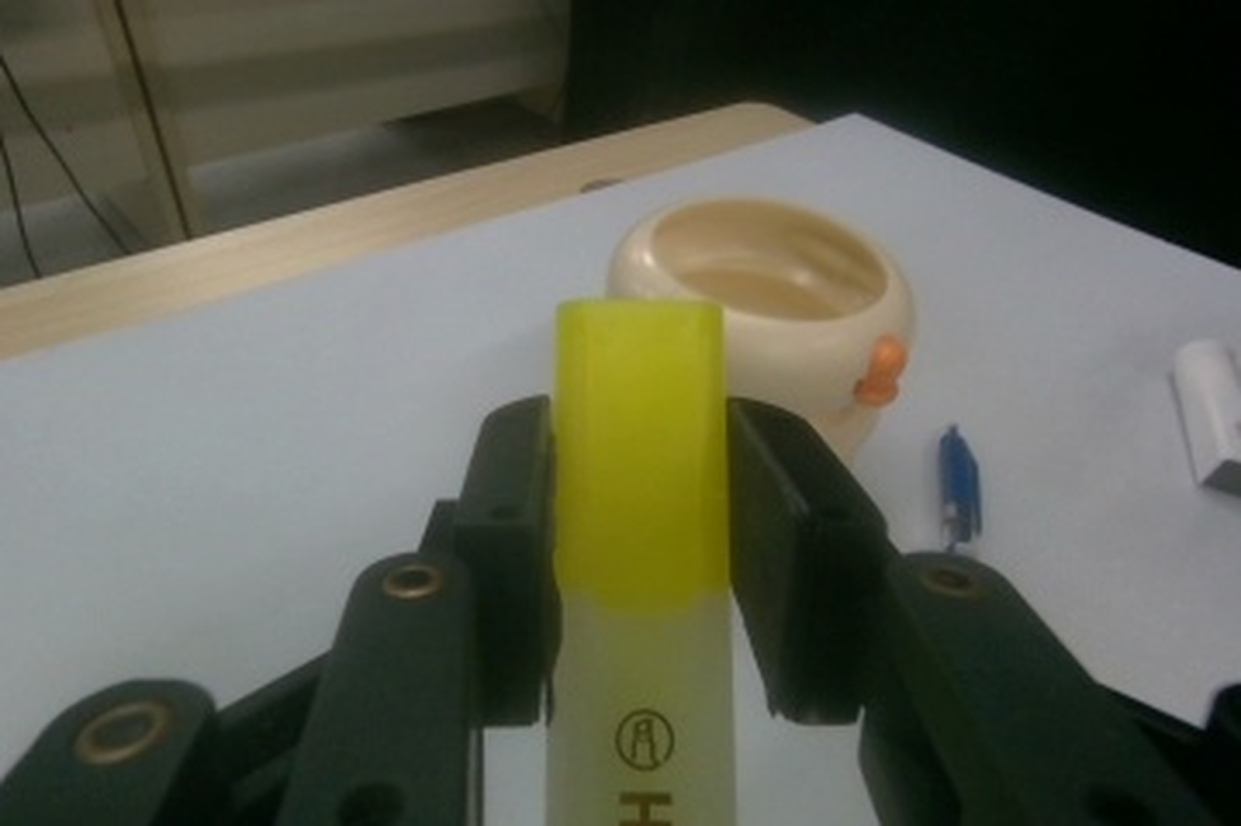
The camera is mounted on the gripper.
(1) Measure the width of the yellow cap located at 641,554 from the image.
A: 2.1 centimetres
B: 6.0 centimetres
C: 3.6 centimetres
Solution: A
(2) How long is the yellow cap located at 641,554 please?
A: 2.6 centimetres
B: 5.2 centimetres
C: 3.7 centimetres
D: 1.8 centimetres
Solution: C
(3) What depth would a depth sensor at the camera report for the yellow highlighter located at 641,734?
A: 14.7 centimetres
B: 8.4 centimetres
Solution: B
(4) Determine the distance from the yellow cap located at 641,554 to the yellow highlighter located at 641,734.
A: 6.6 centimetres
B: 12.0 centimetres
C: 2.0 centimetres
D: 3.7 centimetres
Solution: C
